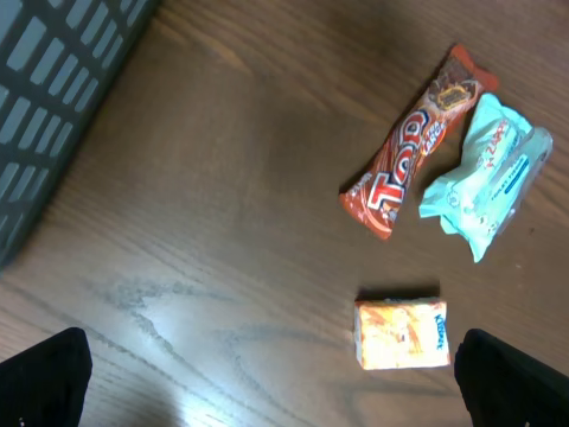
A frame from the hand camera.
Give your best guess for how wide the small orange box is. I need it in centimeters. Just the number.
7.2
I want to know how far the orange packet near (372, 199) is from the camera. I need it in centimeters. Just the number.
31.4
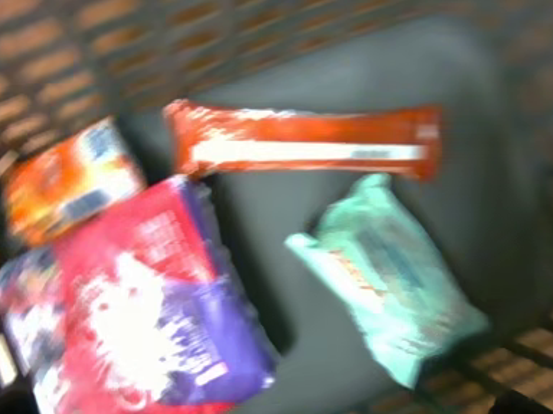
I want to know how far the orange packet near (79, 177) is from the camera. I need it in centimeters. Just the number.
26.8
